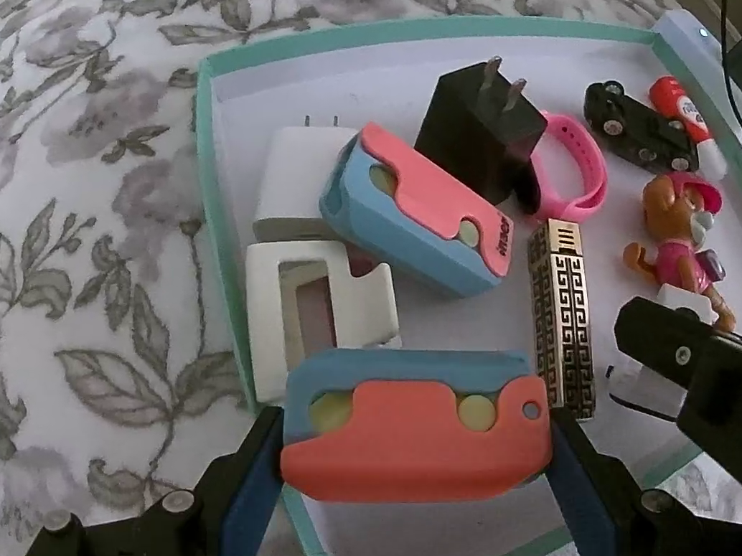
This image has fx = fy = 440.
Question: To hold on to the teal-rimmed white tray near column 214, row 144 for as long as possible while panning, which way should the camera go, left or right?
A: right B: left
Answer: B

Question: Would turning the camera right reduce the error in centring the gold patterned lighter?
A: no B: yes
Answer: B

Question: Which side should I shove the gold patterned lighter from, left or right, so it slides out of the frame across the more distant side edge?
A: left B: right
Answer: B

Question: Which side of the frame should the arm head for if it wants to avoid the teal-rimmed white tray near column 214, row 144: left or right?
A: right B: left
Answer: A

